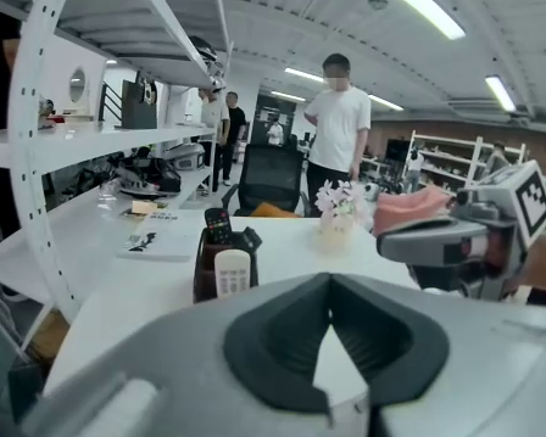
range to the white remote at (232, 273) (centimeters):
29.4
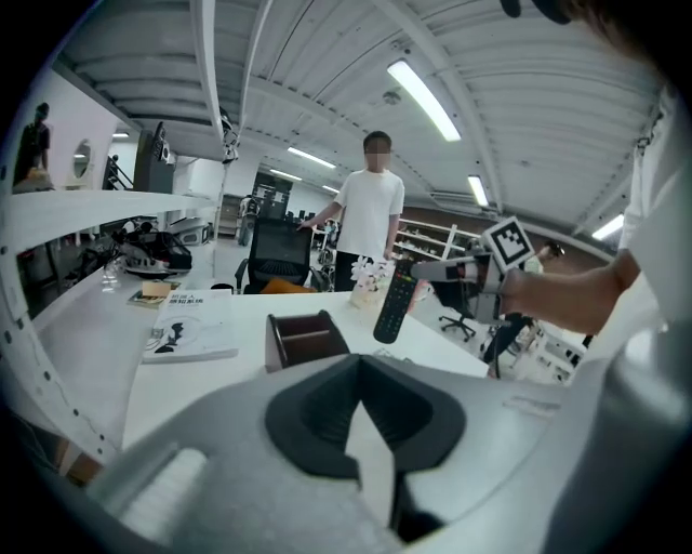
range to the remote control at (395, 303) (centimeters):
26.8
